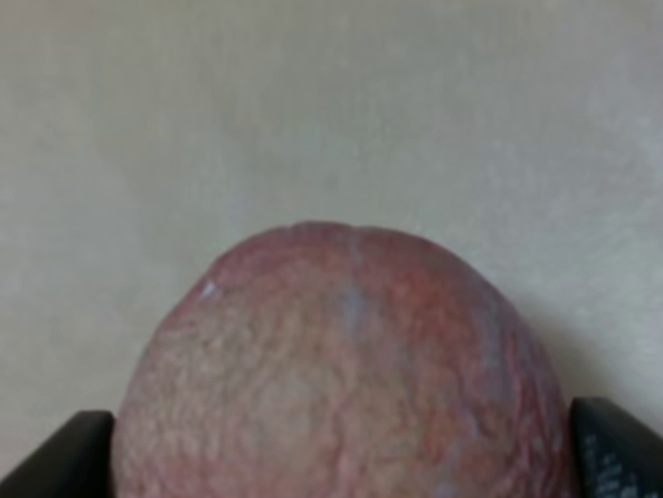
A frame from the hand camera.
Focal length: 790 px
[request] How far would I have to move to get from the point at (x=355, y=91) to the point at (x=286, y=490) in a straight line? In mm, please.
[reply] 109
[request] Which lies at the greater depth: the point at (x=163, y=440) or the point at (x=545, y=8)?
[reply] point at (x=545, y=8)
[request] Which of the point at (x=342, y=323) and the point at (x=394, y=34) is the camera farther from?
[reply] point at (x=394, y=34)
[request] Could you tell me how far apart the point at (x=342, y=323) and the point at (x=12, y=385) really are? In mm, please.
[reply] 106
[request] How do the point at (x=286, y=490) and the point at (x=12, y=385) compare, which is closer to the camera?
[reply] point at (x=286, y=490)
[request] How far does the point at (x=394, y=34) sit from the point at (x=545, y=8)? In mm, please.
[reply] 33
[request] What depth does the camera see the point at (x=355, y=91) at? In mm, please.
[reply] 175
